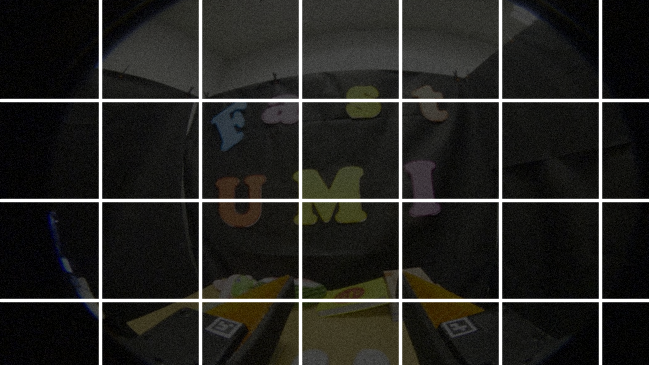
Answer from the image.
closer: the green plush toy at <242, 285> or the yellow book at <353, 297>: the yellow book
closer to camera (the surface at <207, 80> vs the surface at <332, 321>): the surface at <332, 321>
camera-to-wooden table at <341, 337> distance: 0.444 metres
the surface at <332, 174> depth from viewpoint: 1.035 metres
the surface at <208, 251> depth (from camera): 1.061 metres
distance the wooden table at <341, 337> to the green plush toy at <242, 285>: 0.498 metres
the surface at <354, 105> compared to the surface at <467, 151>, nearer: the surface at <467, 151>
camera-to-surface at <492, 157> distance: 0.840 metres
